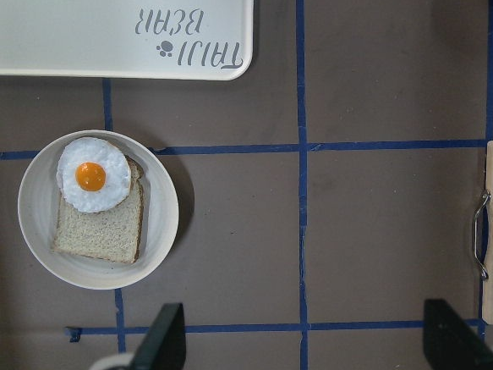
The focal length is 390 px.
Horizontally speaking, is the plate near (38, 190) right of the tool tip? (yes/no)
No.

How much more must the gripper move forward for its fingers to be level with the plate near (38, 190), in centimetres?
32.8

